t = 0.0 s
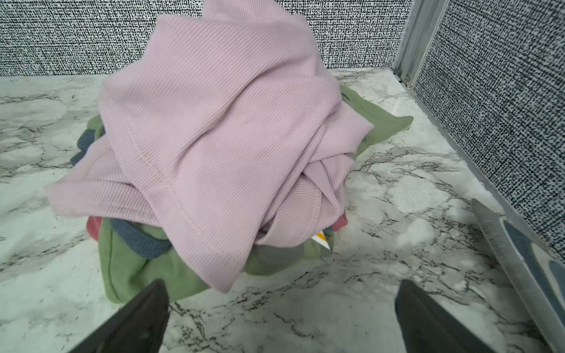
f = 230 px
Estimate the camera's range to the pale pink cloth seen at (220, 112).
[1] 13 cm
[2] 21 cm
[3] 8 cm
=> [1]
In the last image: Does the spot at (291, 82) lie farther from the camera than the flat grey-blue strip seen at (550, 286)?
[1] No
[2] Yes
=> [1]
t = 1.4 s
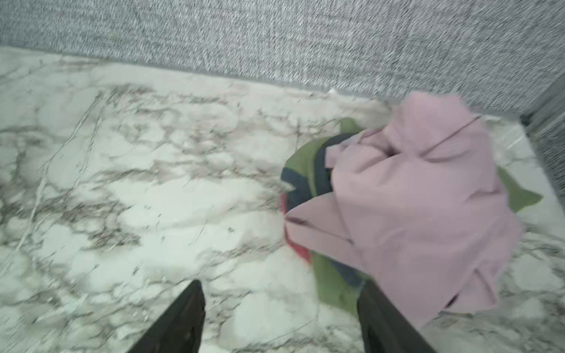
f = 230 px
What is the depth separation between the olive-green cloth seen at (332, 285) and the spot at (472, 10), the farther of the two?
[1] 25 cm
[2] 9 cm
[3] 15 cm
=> [2]
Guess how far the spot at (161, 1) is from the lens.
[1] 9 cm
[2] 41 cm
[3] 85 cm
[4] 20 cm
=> [2]
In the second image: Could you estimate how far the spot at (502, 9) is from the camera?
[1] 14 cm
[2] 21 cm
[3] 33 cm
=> [3]
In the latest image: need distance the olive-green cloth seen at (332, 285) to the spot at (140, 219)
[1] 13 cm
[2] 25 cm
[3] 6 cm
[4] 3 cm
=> [2]
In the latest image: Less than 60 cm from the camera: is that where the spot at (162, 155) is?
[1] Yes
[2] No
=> [1]
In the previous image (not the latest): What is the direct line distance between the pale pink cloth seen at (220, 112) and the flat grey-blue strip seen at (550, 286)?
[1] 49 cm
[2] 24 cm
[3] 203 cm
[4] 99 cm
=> [2]
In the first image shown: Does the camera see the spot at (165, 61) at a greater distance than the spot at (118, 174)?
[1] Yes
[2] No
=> [2]
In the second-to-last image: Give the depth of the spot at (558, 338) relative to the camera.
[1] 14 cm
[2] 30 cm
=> [1]
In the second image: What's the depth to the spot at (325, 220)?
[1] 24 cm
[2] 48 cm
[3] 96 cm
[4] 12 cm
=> [1]
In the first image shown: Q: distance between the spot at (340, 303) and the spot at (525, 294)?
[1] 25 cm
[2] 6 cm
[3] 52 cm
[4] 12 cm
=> [4]
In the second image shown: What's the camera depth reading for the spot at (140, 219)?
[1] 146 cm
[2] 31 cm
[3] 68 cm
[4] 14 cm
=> [2]
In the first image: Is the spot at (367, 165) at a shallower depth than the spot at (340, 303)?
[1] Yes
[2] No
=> [2]
